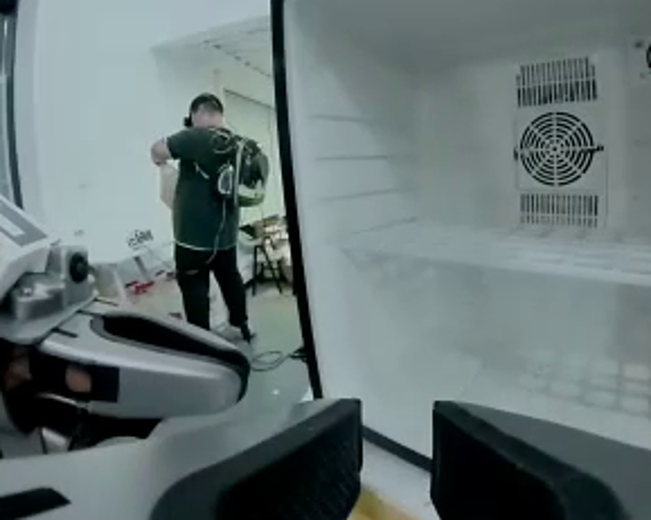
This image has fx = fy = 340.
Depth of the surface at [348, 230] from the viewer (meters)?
about 0.354 m

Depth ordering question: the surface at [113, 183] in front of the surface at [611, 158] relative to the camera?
no

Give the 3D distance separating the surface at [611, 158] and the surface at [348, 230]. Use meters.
about 0.289 m

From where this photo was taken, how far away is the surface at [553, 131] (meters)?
about 0.291 m

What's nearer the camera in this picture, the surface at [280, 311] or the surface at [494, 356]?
the surface at [494, 356]

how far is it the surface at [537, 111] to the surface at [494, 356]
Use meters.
about 0.300 m

